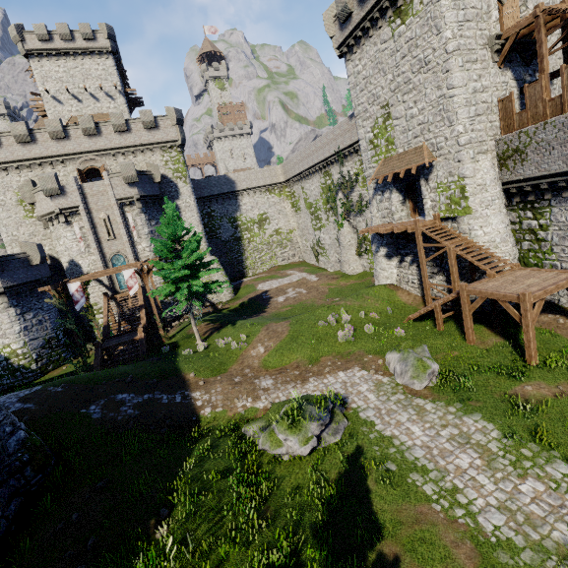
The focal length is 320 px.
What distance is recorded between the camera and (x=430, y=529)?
8529 mm

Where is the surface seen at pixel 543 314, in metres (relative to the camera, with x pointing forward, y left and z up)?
(16.72, -13.91, -1.62)

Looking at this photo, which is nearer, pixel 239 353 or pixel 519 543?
pixel 519 543

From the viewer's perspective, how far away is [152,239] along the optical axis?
2305 centimetres

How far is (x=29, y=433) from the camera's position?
39.2 feet

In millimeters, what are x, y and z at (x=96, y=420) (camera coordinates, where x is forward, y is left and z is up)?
(14748, 8512, -6215)

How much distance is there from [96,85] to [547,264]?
177 ft

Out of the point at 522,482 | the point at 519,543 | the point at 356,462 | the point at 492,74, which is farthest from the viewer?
the point at 492,74

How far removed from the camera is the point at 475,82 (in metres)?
17.2

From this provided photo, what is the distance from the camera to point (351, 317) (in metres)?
23.0

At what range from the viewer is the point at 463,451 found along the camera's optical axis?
1060cm

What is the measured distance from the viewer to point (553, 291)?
525 inches

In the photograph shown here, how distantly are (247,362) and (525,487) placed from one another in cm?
1472

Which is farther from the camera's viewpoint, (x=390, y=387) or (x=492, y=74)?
(x=492, y=74)

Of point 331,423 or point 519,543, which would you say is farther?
point 331,423

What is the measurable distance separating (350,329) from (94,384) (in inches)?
608

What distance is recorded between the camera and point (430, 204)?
20891mm

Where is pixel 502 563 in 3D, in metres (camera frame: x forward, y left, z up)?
(7.44, -5.04, -6.42)

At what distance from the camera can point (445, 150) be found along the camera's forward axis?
1869cm

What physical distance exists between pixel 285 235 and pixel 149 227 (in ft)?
74.6

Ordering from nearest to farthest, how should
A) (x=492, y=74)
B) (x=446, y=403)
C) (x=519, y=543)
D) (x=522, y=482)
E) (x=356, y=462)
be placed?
(x=519, y=543) → (x=522, y=482) → (x=356, y=462) → (x=446, y=403) → (x=492, y=74)

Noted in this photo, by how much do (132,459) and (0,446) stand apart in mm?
4120

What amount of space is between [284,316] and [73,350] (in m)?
22.2
